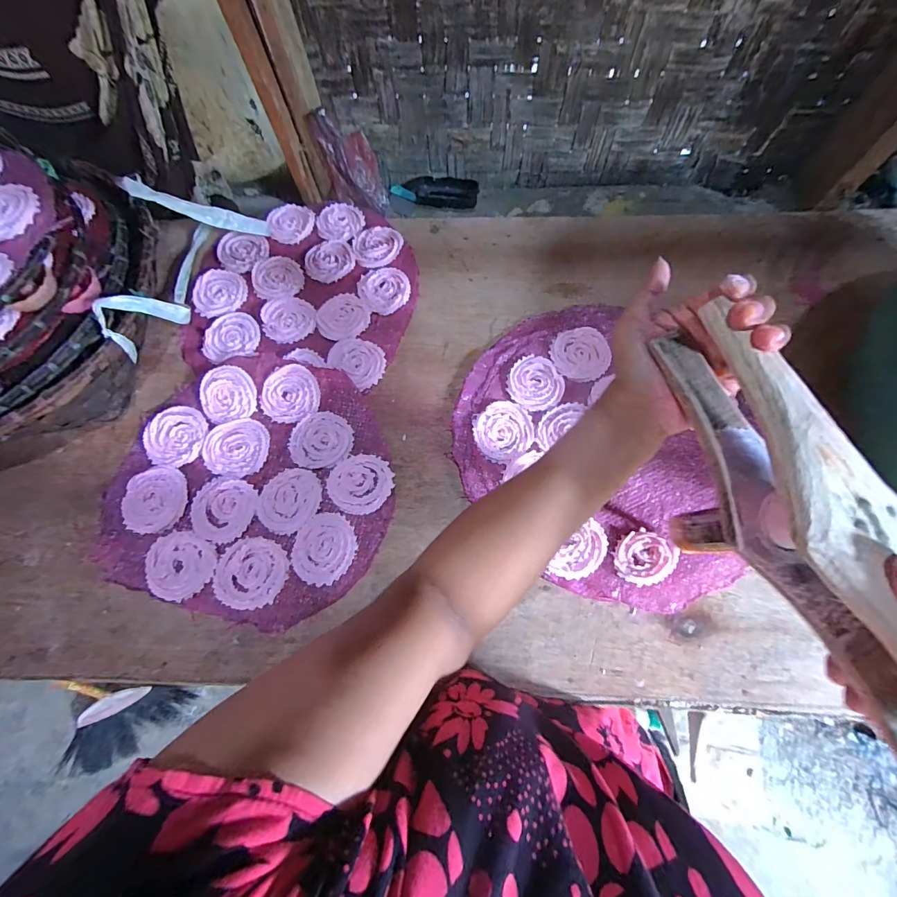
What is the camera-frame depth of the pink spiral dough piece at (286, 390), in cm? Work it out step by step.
Edges: (261, 394), (320, 394)
Physical span across the view: about 7.6 cm
Span in the image = 320 - 261 = 59 px
Focal length: about 400 px
Distance = focal length * physical span / span in the image = 400 * 7.6 / 59 = 51.5 cm
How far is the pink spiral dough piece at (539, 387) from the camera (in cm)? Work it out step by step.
Edges: (506, 384), (565, 384)
Physical span across the view: about 7.4 cm
Span in the image = 565 - 506 = 59 px
Distance = focal length * physical span / span in the image = 400 * 7.4 / 59 = 50.2 cm
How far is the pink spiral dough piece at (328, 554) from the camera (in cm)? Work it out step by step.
Edges: (325, 512), (325, 586)
Physical span across the view: about 8.3 cm
Span in the image = 586 - 512 = 74 px
Distance = focal length * physical span / span in the image = 400 * 8.3 / 74 = 44.9 cm
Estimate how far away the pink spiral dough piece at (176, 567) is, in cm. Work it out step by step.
Edges: (144, 564), (216, 564)
Physical span across the view: about 8.0 cm
Span in the image = 216 - 144 = 72 px
Distance = focal length * physical span / span in the image = 400 * 8.0 / 72 = 44.4 cm
